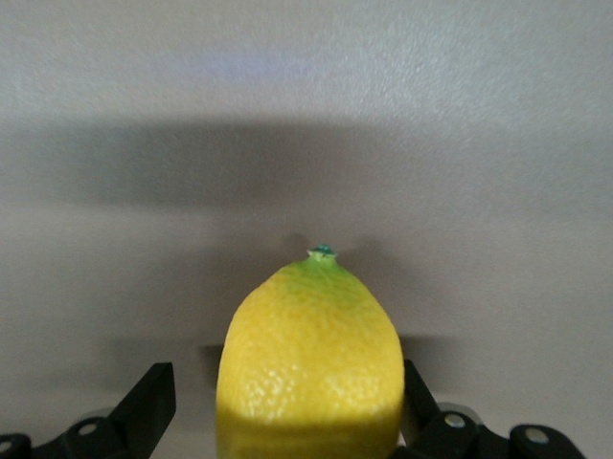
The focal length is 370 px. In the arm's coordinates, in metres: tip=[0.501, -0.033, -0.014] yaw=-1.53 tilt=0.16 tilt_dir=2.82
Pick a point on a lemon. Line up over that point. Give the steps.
Lemon: pixel (308, 359)
Spot straight below the gripper: (284, 365)
Gap right in the picture ~ 0.014 m
Gap up in the picture ~ 0.042 m
Picture right, in the arm's axes = (cos(yaw), sin(yaw)) = (cos(-1.53), sin(-1.53)) = (0.041, -0.999)
Picture up, in the arm's axes = (-sin(yaw), cos(yaw)) = (0.999, 0.041)
Move = gap right * picture right + gap up * picture up = 0.014 * (0.041, -0.999) + 0.042 * (0.999, 0.041) = (0.043, -0.012) m
Target = tip + move = (0.501, -0.033) + (0.043, -0.012) = (0.544, -0.045) m
Length of the move = sqrt(0.043**2 + (-0.012)**2) = 0.045 m
Lined up to begin with (within 0.02 m)? 0.045 >= 0.02, so no
